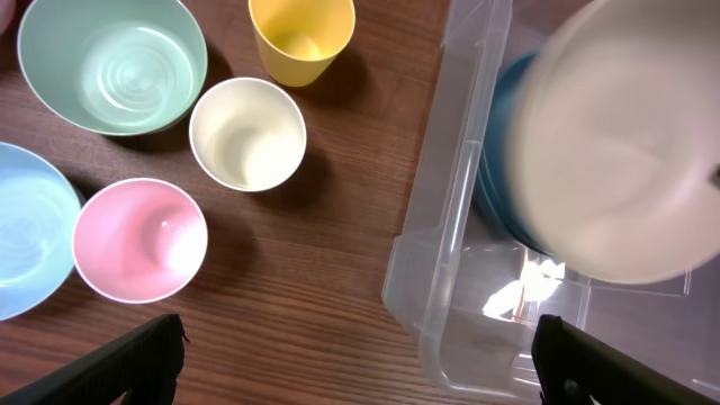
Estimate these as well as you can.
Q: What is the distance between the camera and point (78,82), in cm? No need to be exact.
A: 29 centimeters
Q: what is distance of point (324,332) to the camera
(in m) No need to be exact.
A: 0.33 meters
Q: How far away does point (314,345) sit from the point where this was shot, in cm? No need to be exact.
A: 33 centimeters
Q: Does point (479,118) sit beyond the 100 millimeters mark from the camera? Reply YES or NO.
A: YES
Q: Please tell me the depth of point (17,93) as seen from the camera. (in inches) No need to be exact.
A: 11 inches
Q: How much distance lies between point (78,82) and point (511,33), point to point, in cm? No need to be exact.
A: 42 centimeters
